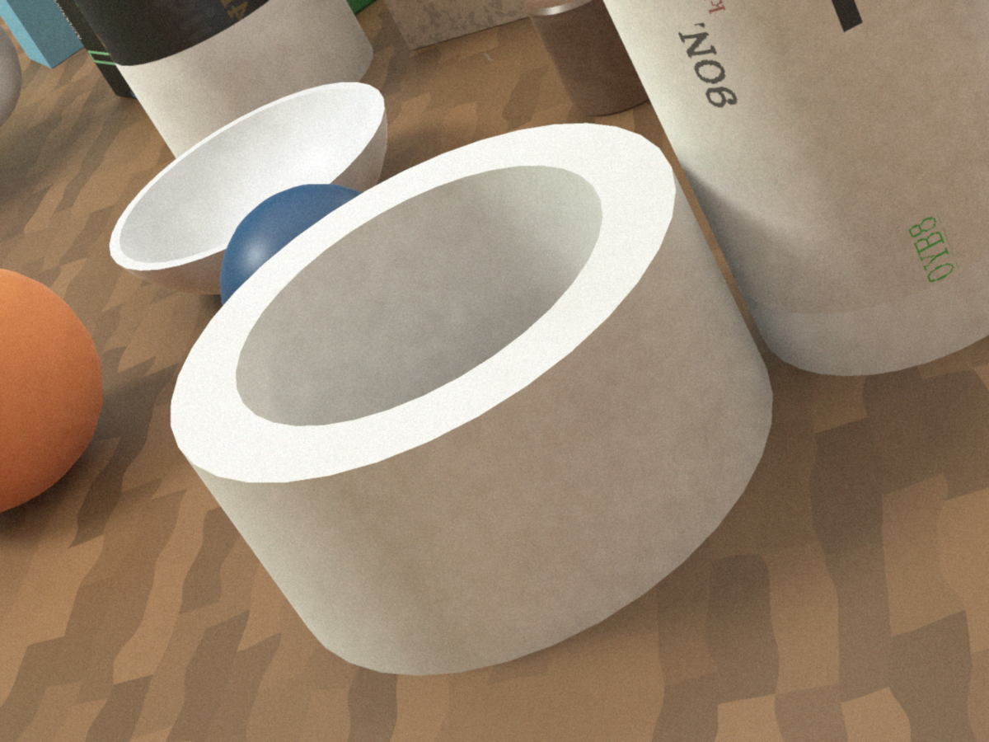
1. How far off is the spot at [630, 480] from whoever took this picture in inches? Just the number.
11.5
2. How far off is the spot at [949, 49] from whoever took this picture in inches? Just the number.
11.4
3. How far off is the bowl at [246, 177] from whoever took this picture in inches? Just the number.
20.1
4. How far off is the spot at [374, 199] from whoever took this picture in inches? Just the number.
14.2
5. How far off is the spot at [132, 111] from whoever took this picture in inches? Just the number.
25.5
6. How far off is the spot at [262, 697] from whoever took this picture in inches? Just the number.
12.9
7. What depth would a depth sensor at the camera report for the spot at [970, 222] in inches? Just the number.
11.9
